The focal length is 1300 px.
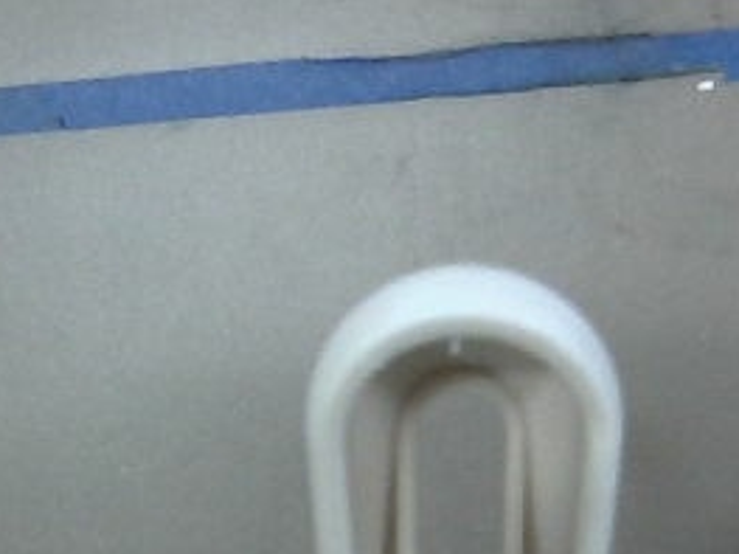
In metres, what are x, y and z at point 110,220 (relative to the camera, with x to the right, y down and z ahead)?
(-0.055, -0.012, 0.279)

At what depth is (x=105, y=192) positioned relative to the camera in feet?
0.92

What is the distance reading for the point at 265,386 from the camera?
0.886 ft

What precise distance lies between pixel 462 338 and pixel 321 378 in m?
0.01

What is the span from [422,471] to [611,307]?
0.161 feet

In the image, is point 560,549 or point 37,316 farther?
point 37,316

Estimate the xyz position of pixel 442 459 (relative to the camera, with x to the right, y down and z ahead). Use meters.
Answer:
(0.015, 0.037, 0.258)

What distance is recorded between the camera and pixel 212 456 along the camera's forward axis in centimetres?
27.1

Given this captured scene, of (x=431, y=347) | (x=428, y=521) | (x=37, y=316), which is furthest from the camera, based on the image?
(x=37, y=316)

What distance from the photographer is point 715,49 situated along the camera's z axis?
0.25 meters

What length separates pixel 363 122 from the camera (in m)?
0.27

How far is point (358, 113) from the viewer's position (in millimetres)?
269

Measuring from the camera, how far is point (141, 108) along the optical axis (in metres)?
0.28

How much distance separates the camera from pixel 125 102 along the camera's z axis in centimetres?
27.9

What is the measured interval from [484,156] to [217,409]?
76 mm

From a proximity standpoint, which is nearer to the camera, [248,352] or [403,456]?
[403,456]

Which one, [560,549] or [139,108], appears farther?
[139,108]

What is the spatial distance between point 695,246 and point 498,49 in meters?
0.06

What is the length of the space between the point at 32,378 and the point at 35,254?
0.03m

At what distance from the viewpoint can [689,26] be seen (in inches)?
10.02

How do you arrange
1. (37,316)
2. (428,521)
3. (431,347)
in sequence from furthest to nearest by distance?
(37,316)
(428,521)
(431,347)

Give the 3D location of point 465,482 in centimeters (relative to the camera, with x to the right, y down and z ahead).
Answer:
(1.9, 4.1, 25.8)

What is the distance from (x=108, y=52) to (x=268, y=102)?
38mm
